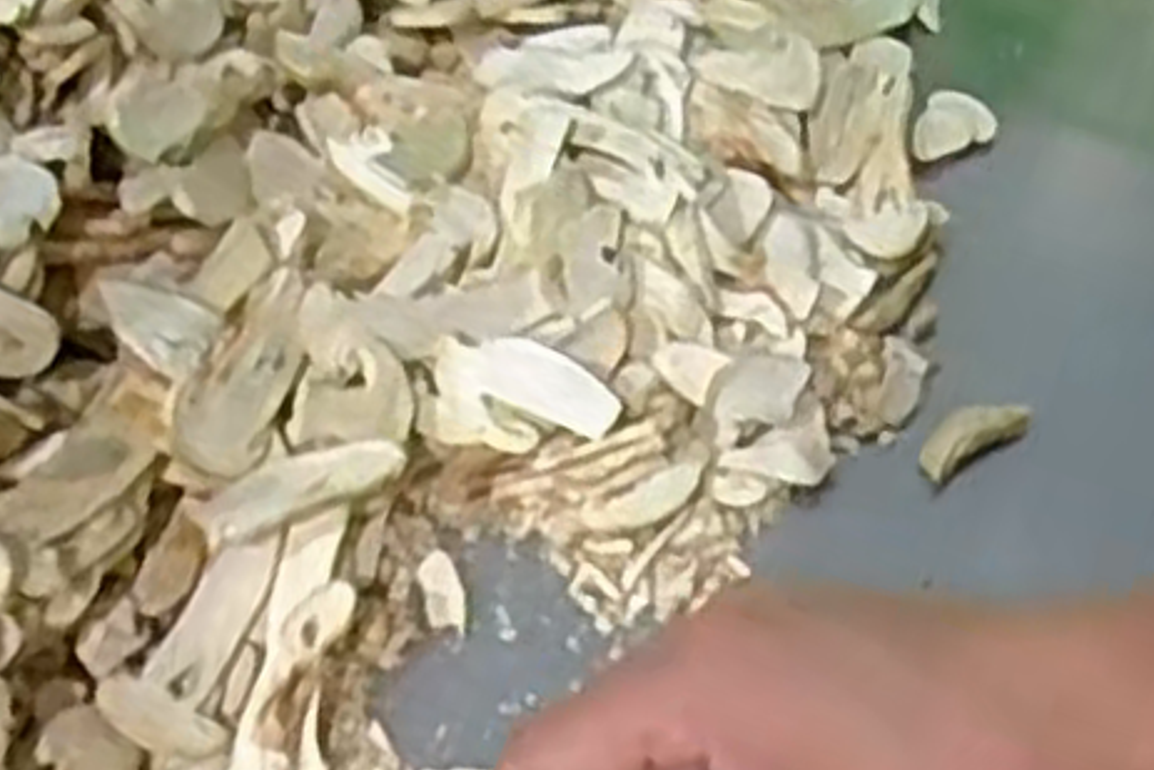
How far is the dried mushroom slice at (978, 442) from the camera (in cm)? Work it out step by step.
Endpoints: (920, 473), (1026, 407)
Physical size ≈ 3.9 cm
Apparent size = √((1026 - 920)² + (473 - 407)²) = 125 px
Focal length ≈ 1630 px
Depth = focal length × physical size / apparent size = 1630 × 3.9 / 125 = 50.9 cm
